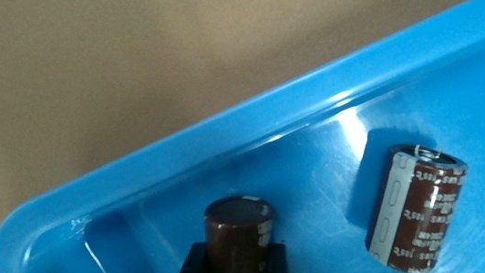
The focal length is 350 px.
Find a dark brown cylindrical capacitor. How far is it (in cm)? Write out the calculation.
Location: (416, 204)
Endpoints: (397, 269), (431, 150)
Apparent span = sqrt((431 - 397)^2 + (269 - 150)^2) = 124 px
True span: about 5.1 cm
Depth = focal length * true span / apparent span = 350 * 5.1 / 124 = 14.4 cm
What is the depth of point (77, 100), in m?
0.154
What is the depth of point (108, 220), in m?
0.165
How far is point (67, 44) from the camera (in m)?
0.147
